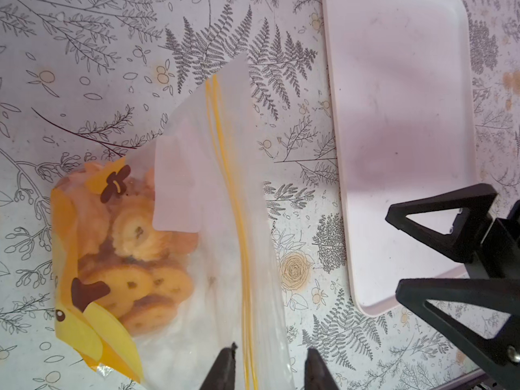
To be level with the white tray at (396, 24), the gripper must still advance 34.8 centimeters.
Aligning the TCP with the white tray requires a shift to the right.
